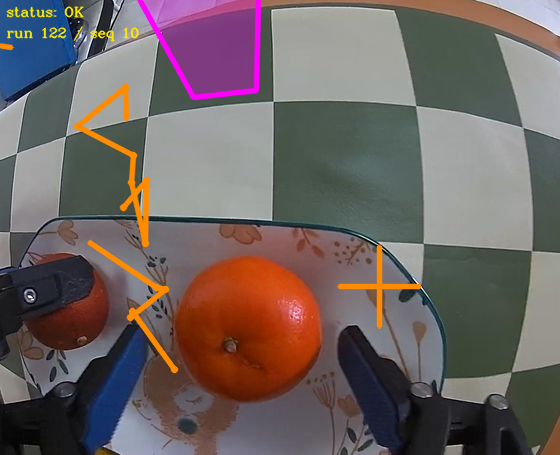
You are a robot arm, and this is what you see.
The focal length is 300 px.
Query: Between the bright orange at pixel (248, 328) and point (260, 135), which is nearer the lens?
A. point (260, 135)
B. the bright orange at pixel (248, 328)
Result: B
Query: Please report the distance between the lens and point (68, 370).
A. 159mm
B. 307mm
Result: A
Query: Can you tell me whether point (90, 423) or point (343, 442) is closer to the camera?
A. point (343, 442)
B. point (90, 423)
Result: B
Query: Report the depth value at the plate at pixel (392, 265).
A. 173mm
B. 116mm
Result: B
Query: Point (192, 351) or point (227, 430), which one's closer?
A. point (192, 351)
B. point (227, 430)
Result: A
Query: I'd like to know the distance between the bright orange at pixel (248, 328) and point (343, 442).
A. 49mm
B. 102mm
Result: B
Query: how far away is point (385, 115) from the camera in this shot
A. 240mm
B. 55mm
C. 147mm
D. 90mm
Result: C
